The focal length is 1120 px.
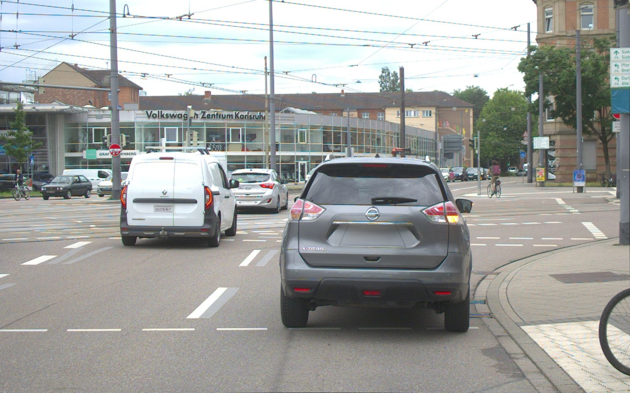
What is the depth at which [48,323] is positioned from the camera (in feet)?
37.7

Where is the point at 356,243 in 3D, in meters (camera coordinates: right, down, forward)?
(0.39, 0.44, 9.87)

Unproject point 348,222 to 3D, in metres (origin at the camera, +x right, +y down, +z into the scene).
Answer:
(0.31, 0.26, 9.81)

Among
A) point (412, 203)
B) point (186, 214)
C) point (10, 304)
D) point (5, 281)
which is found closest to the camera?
point (412, 203)

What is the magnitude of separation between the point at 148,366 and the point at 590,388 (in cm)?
340

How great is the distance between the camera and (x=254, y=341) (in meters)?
10.3

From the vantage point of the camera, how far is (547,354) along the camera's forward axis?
381 inches

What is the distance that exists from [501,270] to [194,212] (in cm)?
569

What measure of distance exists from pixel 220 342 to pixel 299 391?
2.47 metres

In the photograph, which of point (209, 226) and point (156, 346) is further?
point (209, 226)

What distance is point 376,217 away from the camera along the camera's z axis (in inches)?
384

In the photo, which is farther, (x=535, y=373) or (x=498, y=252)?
(x=498, y=252)

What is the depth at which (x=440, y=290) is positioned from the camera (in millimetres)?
9735

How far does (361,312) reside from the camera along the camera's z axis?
1015cm

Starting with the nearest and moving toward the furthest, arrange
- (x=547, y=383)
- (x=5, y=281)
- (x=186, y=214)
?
(x=547, y=383) → (x=5, y=281) → (x=186, y=214)

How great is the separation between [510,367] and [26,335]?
179 inches

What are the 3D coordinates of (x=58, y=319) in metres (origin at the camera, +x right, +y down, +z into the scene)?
(-2.63, 1.30, 11.63)

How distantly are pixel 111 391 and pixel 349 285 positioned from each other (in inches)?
104

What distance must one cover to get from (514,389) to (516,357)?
1505 mm

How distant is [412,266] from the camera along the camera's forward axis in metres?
9.78

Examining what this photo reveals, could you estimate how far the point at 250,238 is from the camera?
76.4 feet

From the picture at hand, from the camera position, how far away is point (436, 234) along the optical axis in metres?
9.83

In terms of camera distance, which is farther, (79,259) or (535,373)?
(79,259)
